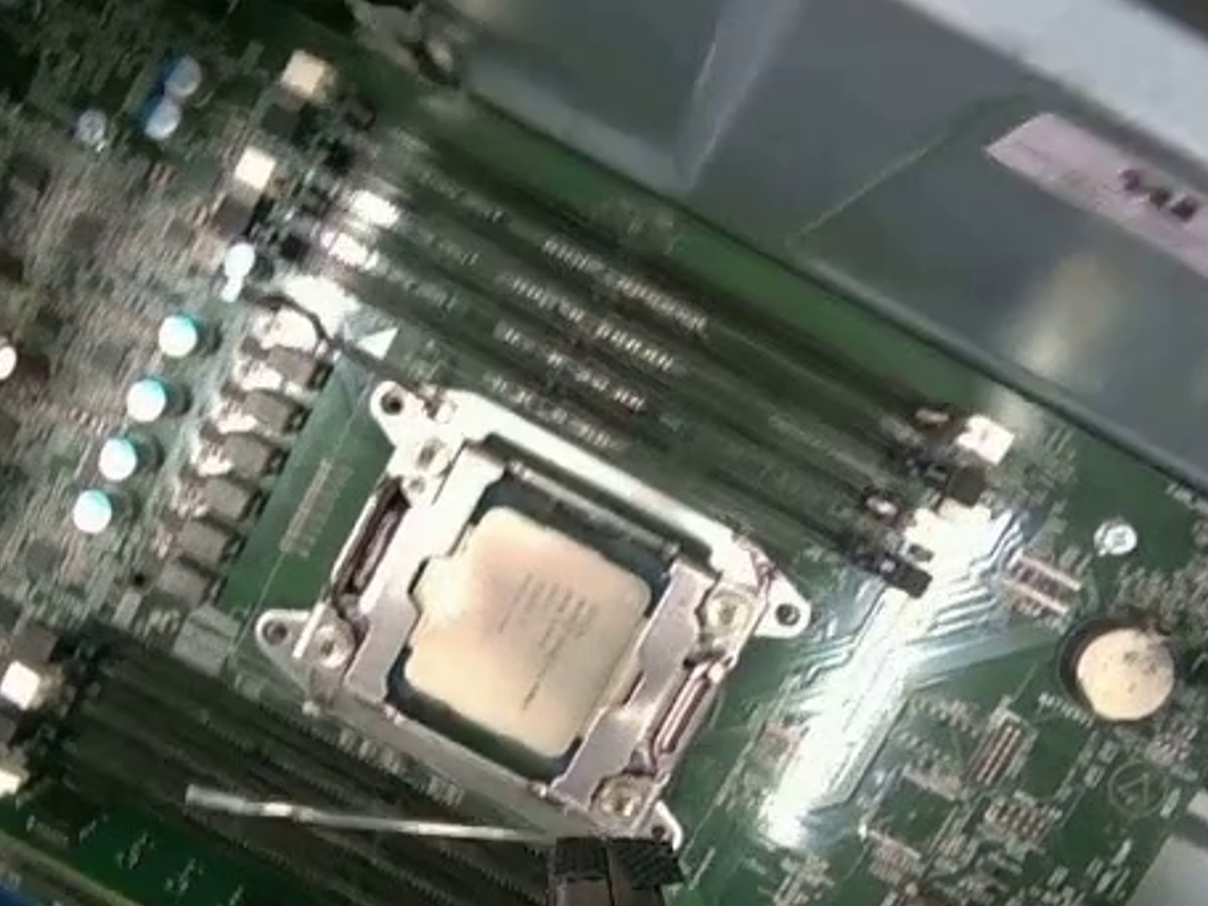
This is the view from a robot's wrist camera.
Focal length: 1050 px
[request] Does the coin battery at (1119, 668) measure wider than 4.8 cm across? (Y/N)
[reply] N
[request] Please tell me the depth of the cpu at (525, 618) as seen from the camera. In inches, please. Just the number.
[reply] 9
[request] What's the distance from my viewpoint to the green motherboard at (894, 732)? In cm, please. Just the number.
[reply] 23
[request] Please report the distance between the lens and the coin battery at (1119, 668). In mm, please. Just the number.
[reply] 216
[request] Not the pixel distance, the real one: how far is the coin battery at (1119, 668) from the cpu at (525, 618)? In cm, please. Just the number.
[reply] 12
